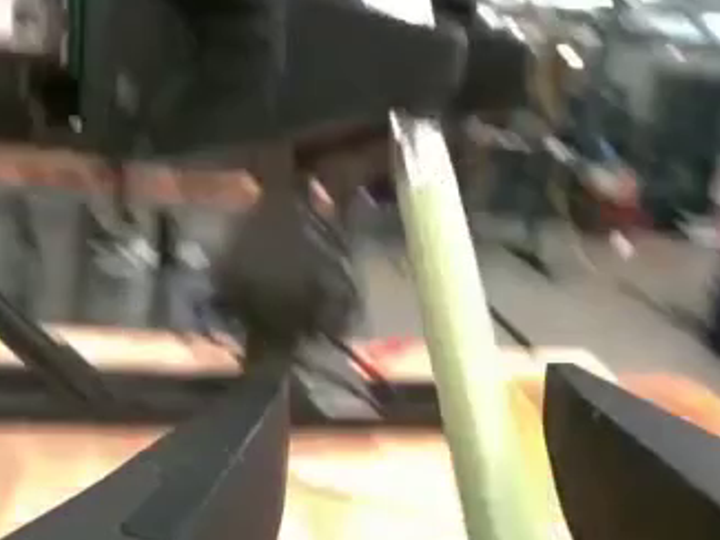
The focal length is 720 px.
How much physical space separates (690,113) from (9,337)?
4.97m

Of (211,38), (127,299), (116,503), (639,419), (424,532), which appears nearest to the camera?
(116,503)

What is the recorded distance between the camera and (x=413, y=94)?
12.8cm

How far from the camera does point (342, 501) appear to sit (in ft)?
1.64

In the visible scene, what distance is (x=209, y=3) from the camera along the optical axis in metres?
0.14

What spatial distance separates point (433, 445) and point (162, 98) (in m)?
0.49

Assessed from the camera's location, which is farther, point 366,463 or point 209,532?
point 366,463

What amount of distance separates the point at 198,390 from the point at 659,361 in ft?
9.94

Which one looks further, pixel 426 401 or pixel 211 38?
pixel 426 401

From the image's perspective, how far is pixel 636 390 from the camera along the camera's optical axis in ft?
2.03

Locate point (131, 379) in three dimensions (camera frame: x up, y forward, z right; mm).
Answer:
(-89, 583, -184)

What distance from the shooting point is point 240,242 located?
53.2 cm

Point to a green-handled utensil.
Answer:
(464,395)

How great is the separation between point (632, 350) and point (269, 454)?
3.46 m

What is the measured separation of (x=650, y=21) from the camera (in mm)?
4459

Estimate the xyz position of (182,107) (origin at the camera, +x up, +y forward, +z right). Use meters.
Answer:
(0.035, 0.153, -0.038)

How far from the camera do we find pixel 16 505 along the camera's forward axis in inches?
17.62

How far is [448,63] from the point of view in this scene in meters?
0.12
